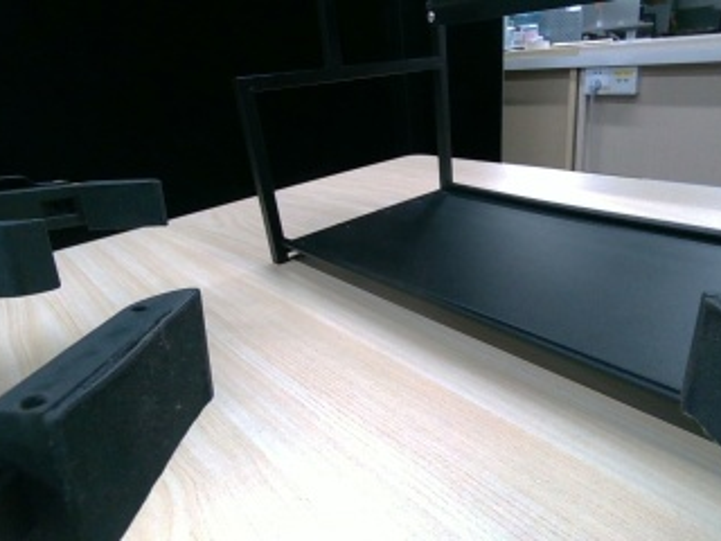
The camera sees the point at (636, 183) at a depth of 48.1 centimetres.
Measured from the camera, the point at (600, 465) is 16.7 centimetres away.
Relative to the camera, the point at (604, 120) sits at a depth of 148.3 centimetres.
